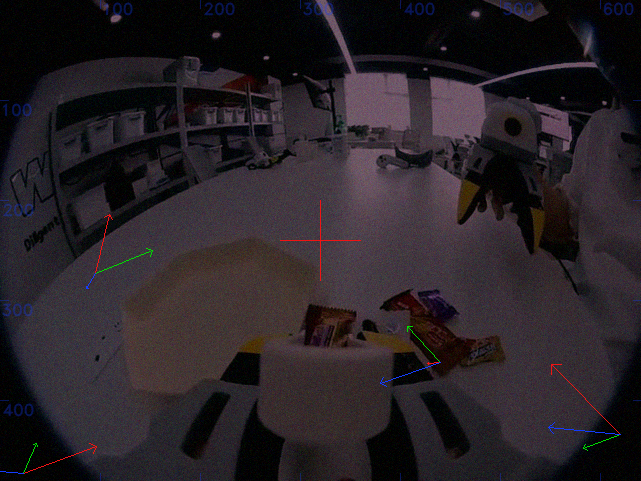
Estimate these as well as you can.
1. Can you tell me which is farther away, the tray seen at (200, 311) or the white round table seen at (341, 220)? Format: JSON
{"value": "white round table"}
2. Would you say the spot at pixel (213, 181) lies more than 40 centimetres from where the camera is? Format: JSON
{"value": true}
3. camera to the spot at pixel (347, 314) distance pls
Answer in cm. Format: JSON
{"value_cm": 16.5}
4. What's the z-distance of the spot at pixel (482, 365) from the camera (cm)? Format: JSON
{"value_cm": 10.9}
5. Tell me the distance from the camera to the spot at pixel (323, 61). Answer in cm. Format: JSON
{"value_cm": 357.3}
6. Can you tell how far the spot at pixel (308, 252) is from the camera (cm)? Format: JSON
{"value_cm": 27.9}
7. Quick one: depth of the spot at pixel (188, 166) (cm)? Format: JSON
{"value_cm": 179.2}
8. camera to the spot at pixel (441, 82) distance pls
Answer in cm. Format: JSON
{"value_cm": 369.7}
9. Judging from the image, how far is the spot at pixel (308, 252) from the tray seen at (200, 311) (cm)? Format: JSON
{"value_cm": 15.5}
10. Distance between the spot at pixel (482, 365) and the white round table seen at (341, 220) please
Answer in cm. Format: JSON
{"value_cm": 30.0}
